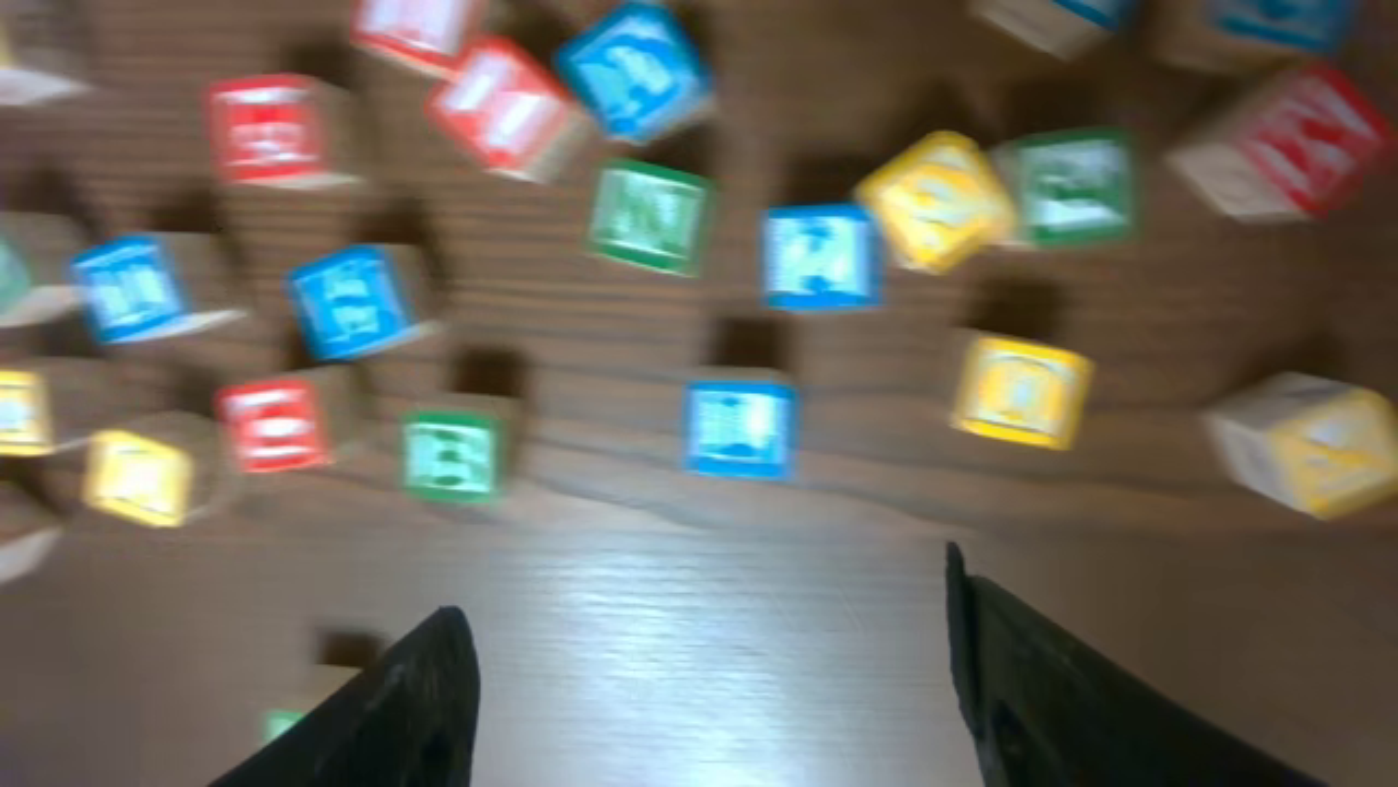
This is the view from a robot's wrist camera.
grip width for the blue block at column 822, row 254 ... 34 mm.
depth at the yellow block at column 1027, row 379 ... 214 mm.
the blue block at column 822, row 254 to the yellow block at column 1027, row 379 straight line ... 73 mm.
